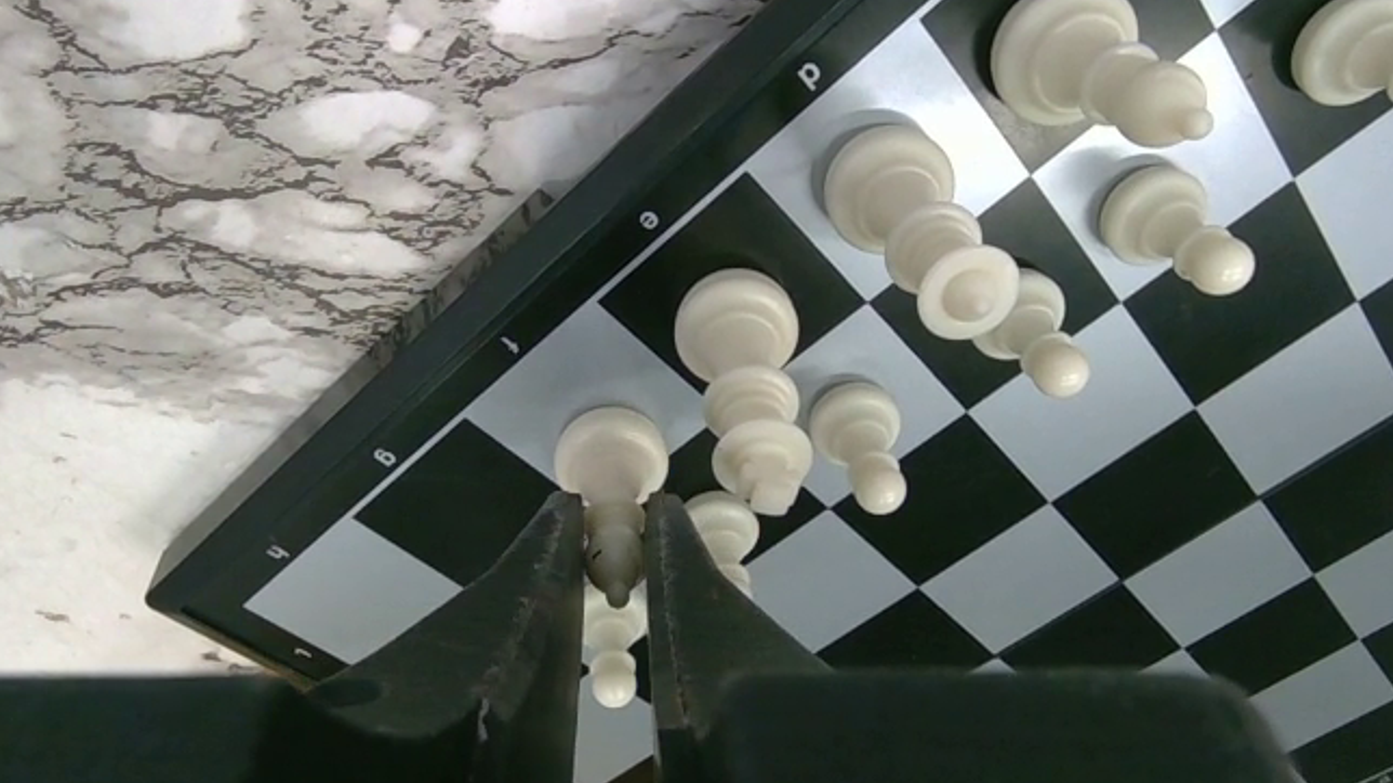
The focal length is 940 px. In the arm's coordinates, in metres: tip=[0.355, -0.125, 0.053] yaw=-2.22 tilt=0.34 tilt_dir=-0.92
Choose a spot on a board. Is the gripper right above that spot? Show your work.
Board: pixel (1275, 522)
Going straight down, the gripper lands at: (611, 465)
Error right in the picture ~ 0.138 m
Error up in the picture ~ -0.030 m
Picture right, in the arm's axes = (cos(yaw), sin(yaw)) = (cos(-2.22), sin(-2.22)) = (-0.605, -0.797)
Picture up, in the arm's axes = (-sin(yaw), cos(yaw)) = (0.797, -0.605)
Move = error right * picture right + error up * picture up = 0.138 * (-0.605, -0.797) + (-0.030) * (0.797, -0.605) = (-0.107, -0.092) m
New position = tip + move = (0.355, -0.125) + (-0.107, -0.092) = (0.248, -0.217) m
Distance to move = sqrt((-0.107)**2 + (-0.092)**2) = 0.141 m
Lined up (within 0.02 m)? 0.141 >= 0.02, so no
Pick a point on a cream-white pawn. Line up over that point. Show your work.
Cream-white pawn: pixel (1153, 215)
Going straight down, the gripper lands at: (611, 465)
Error right in the picture ~ 0.084 m
Error up in the picture ~ 0.043 m
Picture right, in the arm's axes = (cos(yaw), sin(yaw)) = (cos(-2.22), sin(-2.22)) = (-0.605, -0.797)
Picture up, in the arm's axes = (-sin(yaw), cos(yaw)) = (0.797, -0.605)
Move = error right * picture right + error up * picture up = 0.084 * (-0.605, -0.797) + 0.043 * (0.797, -0.605) = (-0.017, -0.093) m
New position = tip + move = (0.355, -0.125) + (-0.017, -0.093) = (0.338, -0.218) m
Distance to move = sqrt((-0.017)**2 + (-0.093)**2) = 0.095 m
Lined up to begin with (within 0.02 m)? 0.095 >= 0.02, so no
